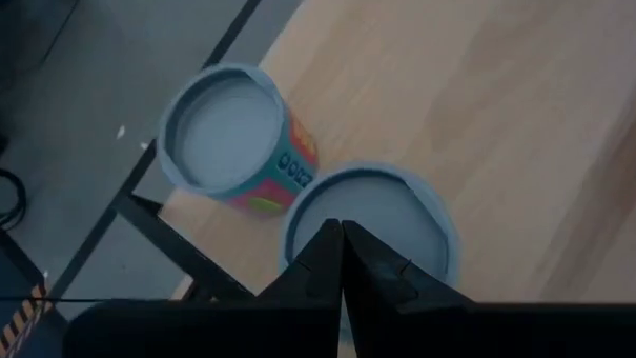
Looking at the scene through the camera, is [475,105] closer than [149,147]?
Yes

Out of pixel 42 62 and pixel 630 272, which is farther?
pixel 42 62

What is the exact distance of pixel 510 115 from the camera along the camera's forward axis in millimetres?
177

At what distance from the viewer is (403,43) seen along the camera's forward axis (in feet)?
0.67

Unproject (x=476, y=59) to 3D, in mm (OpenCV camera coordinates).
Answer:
(89, -67, 190)

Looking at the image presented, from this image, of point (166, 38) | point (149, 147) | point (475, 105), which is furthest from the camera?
point (166, 38)

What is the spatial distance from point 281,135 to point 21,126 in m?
2.34

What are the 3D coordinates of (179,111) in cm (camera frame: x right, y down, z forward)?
(-6.8, -3.3, 16.6)

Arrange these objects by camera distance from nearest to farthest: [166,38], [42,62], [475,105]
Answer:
[475,105], [166,38], [42,62]

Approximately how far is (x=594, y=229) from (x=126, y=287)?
1582mm

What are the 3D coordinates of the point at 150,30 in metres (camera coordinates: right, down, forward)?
(-0.884, -0.787, 1.781)

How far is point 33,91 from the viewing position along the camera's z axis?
1.88 metres

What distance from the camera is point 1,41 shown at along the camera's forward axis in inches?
81.97

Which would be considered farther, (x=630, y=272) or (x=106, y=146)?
(x=106, y=146)

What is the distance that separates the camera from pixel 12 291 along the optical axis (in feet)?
5.04

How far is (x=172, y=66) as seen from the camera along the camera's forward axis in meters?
1.66

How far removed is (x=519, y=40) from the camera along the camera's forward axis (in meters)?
0.19

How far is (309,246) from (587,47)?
188 millimetres

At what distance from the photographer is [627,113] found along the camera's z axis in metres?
0.16

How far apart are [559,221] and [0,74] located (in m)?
2.80

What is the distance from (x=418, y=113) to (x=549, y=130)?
0.210 ft

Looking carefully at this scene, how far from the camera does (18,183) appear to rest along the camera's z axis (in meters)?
1.66

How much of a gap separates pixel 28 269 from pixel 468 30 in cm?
202.3
